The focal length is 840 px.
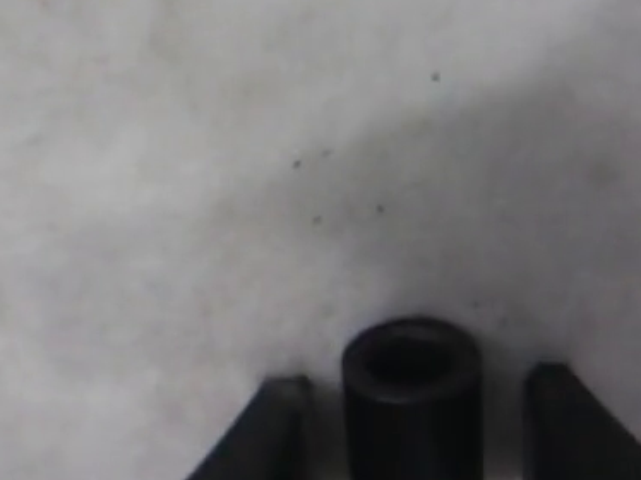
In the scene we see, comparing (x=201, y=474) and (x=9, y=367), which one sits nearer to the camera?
(x=201, y=474)

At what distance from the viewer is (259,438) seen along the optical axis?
100 mm

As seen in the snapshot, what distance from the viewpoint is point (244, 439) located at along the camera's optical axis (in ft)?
0.33

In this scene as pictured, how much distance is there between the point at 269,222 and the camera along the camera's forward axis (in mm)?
103

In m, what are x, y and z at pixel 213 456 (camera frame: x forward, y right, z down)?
(0.098, -0.012, 0.024)

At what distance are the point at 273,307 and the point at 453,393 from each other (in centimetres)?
2.5

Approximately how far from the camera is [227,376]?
11.5 cm

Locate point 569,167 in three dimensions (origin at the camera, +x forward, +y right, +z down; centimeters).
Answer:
(9.6, 2.9, -0.8)

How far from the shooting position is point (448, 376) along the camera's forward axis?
0.10 metres

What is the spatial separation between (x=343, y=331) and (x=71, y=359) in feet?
0.12

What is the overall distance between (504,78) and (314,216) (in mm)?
28

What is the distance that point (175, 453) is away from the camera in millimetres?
122

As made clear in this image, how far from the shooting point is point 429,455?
4.06 inches

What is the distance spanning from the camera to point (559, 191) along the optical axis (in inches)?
3.83

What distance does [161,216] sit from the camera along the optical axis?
103mm

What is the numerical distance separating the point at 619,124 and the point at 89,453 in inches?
3.28

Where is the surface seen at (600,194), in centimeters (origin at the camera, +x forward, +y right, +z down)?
(9.7, 3.3, -0.5)

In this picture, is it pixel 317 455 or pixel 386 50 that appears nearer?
pixel 386 50

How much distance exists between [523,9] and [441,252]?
0.03 m

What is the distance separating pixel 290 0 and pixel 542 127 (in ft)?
0.10
